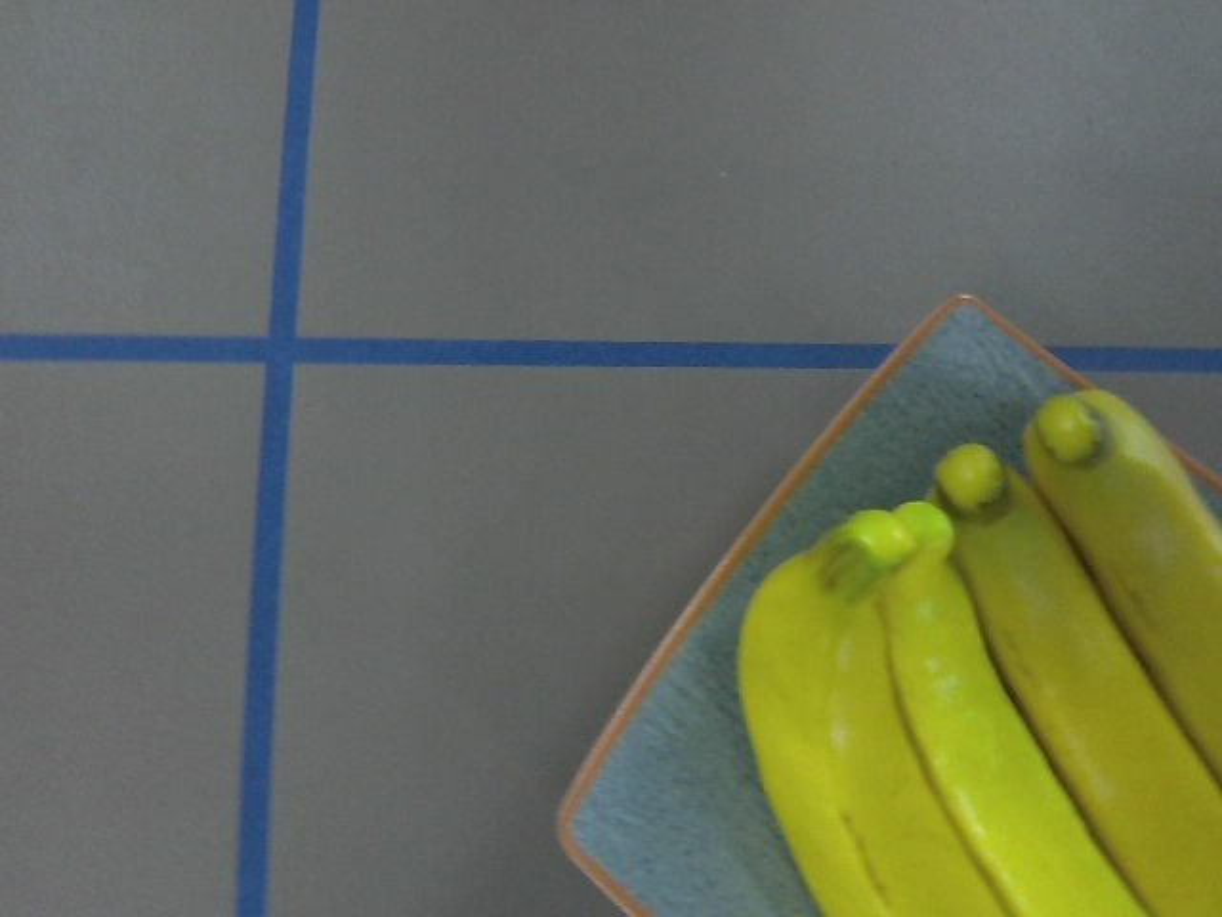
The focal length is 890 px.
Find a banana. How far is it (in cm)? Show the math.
Position in the image: (1138, 782)
Edges: (1025, 718), (1132, 655)
Apparent span = sqrt((1132 - 1025)^2 + (718 - 655)^2) = 124 px
True span ≈ 3.3 cm
Distance = focal length * true span / apparent span = 890 * 3.3 / 124 = 23.7 cm
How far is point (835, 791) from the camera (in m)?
0.24
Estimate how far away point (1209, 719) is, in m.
0.24
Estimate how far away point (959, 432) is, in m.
0.28
